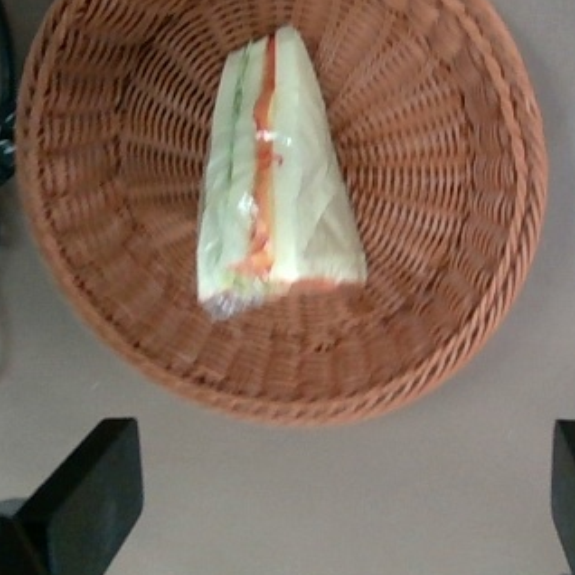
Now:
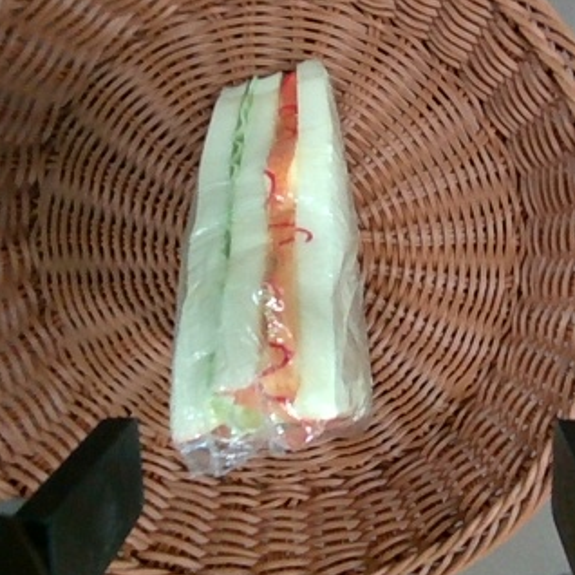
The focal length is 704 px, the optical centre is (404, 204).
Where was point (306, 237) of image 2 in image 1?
[278, 162]
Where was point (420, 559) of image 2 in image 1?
[404, 378]
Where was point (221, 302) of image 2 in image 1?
[224, 211]
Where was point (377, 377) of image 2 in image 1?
[370, 255]
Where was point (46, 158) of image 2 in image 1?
[119, 116]
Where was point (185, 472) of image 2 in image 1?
[247, 330]
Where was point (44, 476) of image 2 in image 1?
[150, 334]
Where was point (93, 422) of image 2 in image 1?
[180, 298]
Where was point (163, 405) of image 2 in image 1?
hidden
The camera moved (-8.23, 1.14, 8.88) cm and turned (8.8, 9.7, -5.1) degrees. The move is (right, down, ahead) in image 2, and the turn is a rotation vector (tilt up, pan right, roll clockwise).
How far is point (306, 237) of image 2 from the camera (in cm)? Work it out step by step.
Same point in image 1: (278, 162)
Lens distortion: small
With the camera's turn undone = (278, 162) rotated by (-8.8, -9.7, 5.1) degrees = (149, 254)
Disparity in x = 149 - 306 = -157 px
Pixels from centre = 149 - 404 = -255 px
Depth = (focal length × move right - pixels from centre × move ahead) / disparity = (704 × (-8.23) - (-255) × 8.88) / (-157) = (-5793.92 - (-2264.4)) / (-157) = -3529.52 / (-157) = 22.5 cm
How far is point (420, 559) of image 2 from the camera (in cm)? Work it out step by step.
Same point in image 1: (404, 378)
Lens distortion: small
With the camera's turn undone = (404, 378) rotated by (-8.8, -9.7, 5.1) degrees = (259, 496)
Disparity in x = 259 - 420 = -161 px
Pixels from centre = 259 - 404 = -145 px
Depth = (focal length × move right - pixels from centre × move ahead) / disparity = (704 × (-8.23) - (-145) × 8.88) / (-161) = (-5793.92 - (-1287.6)) / (-161) = -4506.32 / (-161) = 28.0 cm
